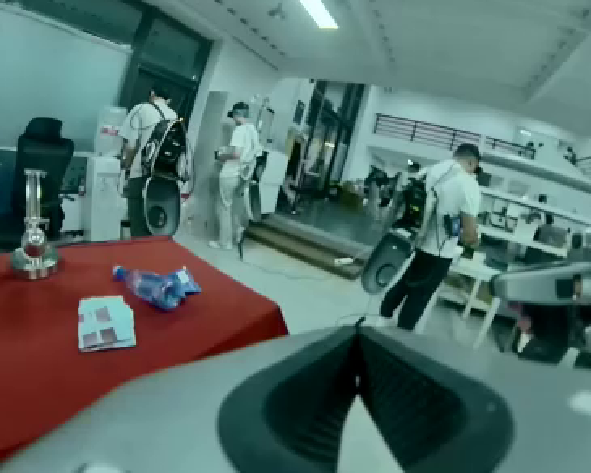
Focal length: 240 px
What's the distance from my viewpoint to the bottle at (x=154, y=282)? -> 0.553 m.
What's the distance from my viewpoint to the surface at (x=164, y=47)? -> 2.441 m.
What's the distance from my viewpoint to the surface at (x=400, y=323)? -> 1.706 m.
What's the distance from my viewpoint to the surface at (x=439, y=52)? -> 1.991 m.
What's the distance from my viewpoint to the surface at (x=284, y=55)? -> 3.455 m.
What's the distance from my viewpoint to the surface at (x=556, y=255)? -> 1.647 m.
